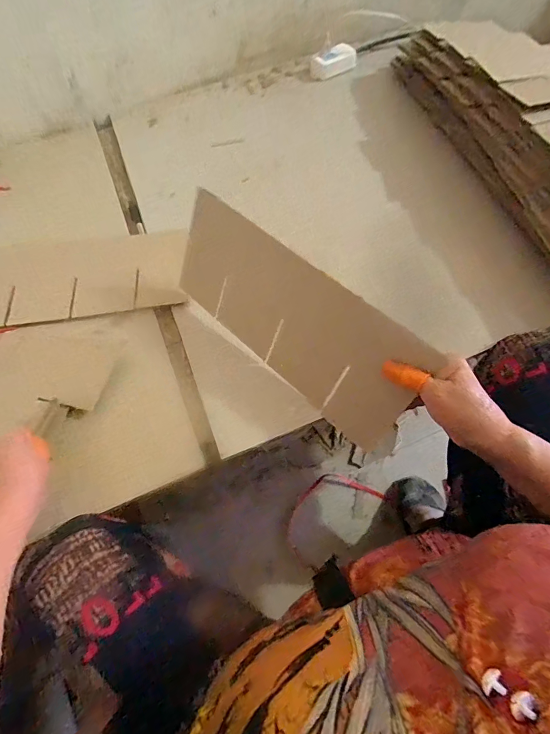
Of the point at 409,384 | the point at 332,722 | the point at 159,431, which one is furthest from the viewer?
the point at 159,431

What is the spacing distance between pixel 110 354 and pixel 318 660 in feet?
1.440

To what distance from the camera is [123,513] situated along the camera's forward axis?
447 mm

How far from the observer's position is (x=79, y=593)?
0.346 metres

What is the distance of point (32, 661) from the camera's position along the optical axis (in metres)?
0.312

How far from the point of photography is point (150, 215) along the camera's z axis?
2.115 ft

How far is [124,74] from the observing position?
2.453 ft

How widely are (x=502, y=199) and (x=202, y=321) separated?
1.573 feet

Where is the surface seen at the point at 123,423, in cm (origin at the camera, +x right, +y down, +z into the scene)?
(-19.1, 7.1, 47.7)

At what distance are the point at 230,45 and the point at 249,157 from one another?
276 millimetres

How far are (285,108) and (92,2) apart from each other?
37.3 cm

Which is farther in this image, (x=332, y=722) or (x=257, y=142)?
(x=257, y=142)

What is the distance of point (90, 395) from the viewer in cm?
49.1

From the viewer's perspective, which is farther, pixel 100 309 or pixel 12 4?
pixel 12 4

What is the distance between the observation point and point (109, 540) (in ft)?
1.268

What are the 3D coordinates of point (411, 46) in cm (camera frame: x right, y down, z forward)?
(25.5, -59.9, 70.6)

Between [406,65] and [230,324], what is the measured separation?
65.3 centimetres

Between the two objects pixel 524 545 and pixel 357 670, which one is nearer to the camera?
pixel 357 670

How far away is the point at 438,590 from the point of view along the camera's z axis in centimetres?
24.7

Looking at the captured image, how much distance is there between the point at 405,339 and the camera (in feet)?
1.235

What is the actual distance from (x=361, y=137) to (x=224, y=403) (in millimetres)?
553

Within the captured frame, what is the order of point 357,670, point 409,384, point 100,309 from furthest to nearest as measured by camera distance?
point 100,309
point 409,384
point 357,670

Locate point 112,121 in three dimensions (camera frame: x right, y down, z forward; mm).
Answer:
(-334, -503, 774)
